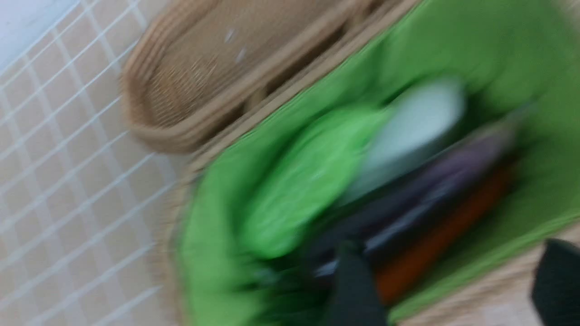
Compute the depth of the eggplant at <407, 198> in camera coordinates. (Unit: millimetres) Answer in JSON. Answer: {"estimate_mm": 227}
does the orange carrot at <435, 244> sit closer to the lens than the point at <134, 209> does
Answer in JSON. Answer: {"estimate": true}
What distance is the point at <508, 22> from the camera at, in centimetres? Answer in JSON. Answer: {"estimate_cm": 24.1}
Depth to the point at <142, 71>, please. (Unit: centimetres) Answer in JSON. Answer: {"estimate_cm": 38.4}
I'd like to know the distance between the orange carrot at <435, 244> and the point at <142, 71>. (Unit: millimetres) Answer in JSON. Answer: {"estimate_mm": 300}
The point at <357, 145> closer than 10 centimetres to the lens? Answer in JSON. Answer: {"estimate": false}
